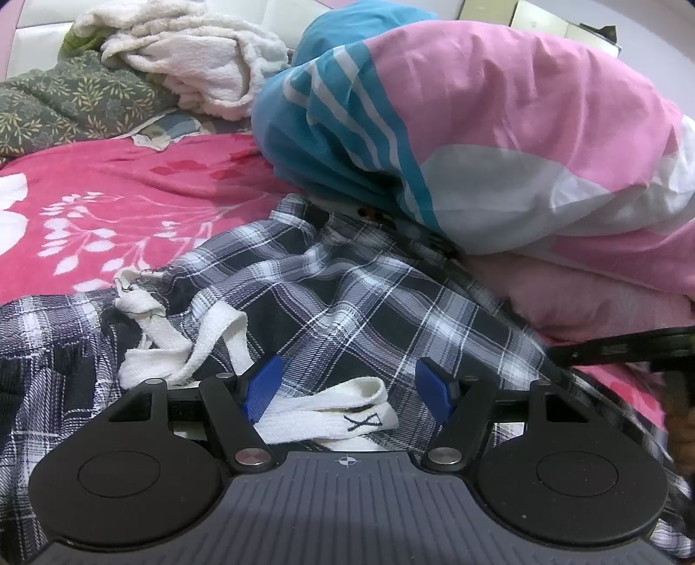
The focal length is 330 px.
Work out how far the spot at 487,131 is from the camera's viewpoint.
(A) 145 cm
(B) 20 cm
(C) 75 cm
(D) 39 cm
(B) 20 cm
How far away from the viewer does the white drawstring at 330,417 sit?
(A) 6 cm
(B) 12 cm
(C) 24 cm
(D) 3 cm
(B) 12 cm
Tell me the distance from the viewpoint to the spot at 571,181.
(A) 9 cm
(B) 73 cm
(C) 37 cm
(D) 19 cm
(D) 19 cm
